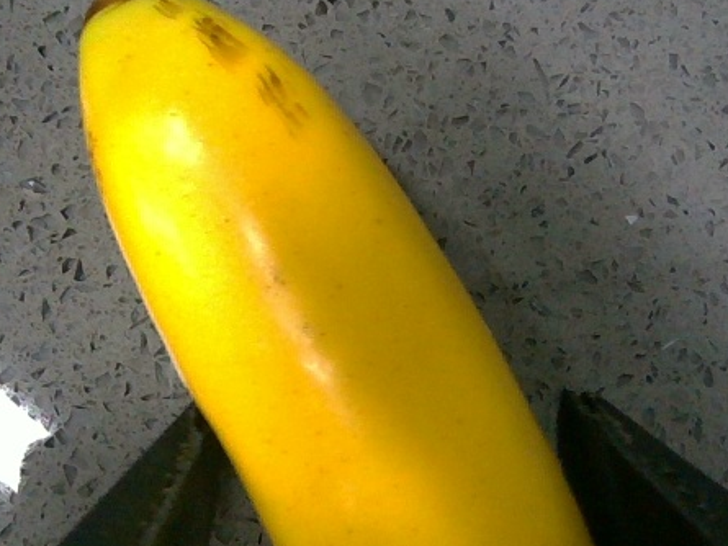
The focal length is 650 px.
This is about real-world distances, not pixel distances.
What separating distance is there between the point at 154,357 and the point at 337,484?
0.168 feet

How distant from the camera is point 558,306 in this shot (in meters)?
0.128

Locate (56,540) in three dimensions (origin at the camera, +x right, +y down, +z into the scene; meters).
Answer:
(-0.032, 0.028, 0.065)

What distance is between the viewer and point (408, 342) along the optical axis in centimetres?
7.6

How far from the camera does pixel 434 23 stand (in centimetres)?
13.0

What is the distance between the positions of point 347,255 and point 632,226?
80mm

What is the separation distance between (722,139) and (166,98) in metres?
0.117

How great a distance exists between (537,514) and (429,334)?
0.024 metres

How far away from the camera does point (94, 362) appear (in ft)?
0.355

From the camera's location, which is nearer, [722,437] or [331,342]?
[331,342]

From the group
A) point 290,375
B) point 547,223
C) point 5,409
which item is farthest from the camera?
point 547,223

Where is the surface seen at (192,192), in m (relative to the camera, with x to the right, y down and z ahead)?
(-0.020, -0.009, 0.073)

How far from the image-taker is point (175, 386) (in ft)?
0.362

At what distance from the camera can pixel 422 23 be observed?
0.130 m

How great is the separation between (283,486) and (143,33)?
0.058 m

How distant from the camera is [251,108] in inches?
3.04

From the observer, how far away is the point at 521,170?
13.0cm

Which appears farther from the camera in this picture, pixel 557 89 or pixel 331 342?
pixel 557 89

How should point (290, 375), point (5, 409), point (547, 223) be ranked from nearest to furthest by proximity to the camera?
point (290, 375), point (5, 409), point (547, 223)

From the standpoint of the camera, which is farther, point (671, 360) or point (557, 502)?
point (671, 360)

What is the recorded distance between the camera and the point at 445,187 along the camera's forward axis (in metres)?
0.126

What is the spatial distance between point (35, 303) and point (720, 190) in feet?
0.441

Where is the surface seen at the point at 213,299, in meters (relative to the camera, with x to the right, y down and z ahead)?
(-0.017, 0.003, 0.074)
